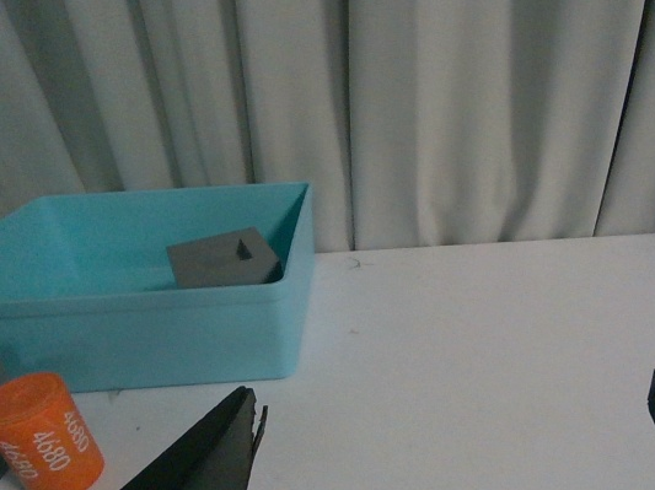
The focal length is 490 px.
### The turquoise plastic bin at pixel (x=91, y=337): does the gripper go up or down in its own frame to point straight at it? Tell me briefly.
Shift down.

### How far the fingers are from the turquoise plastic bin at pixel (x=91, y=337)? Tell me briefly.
Around 0.382 metres, I'd say.

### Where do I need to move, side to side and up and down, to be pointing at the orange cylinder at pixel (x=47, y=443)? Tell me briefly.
0.228 metres to the left and 0.173 metres down.

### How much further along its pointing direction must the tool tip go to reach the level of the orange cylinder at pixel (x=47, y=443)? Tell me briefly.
0.137 metres from the fingertips.

